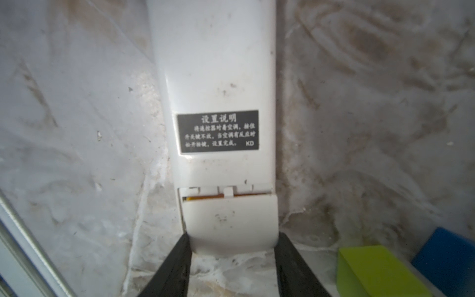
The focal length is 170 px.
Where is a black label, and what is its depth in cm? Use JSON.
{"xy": [226, 130], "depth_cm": 7.6}
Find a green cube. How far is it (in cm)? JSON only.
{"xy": [371, 273], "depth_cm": 9.2}
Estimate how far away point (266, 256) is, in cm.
11.3
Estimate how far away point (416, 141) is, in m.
0.094
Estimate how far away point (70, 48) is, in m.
0.089
